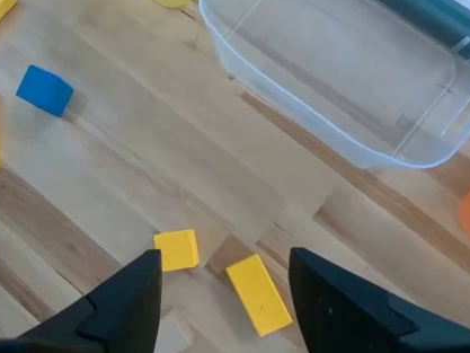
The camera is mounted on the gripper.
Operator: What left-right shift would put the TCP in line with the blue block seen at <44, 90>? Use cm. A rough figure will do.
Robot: Left by 14 cm
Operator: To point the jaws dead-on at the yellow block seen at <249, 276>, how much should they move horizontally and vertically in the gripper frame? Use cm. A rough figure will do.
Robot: Right by 3 cm, down by 11 cm
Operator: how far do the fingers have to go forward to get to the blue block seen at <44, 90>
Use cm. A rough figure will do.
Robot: Around 23 cm
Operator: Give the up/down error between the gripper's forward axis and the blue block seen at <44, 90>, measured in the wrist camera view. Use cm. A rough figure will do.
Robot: Up by 3 cm
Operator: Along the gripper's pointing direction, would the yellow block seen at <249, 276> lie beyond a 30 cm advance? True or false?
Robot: False
